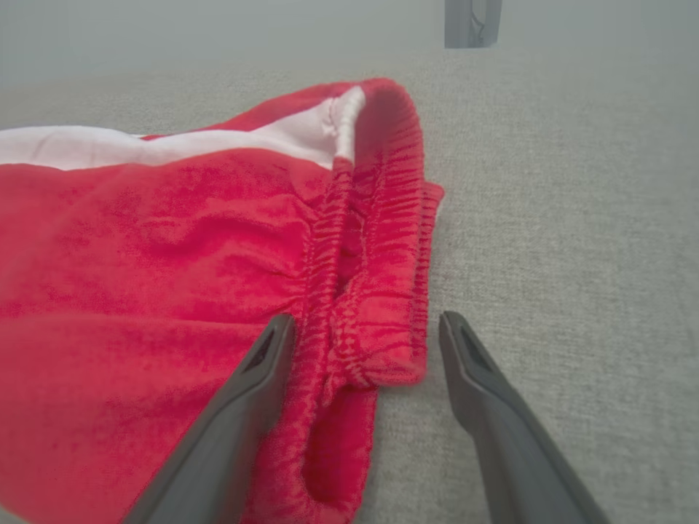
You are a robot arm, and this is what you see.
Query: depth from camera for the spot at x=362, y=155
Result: about 123 mm
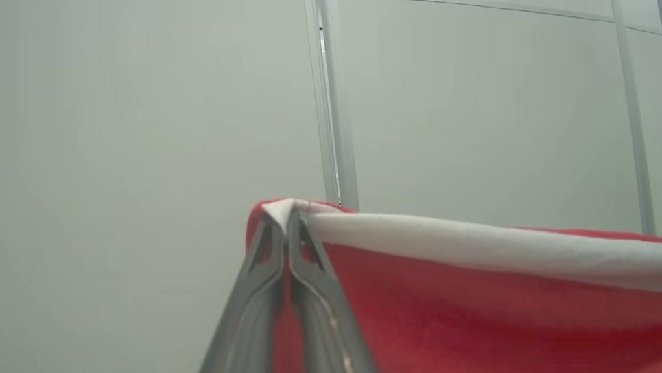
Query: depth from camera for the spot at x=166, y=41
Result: about 610 mm
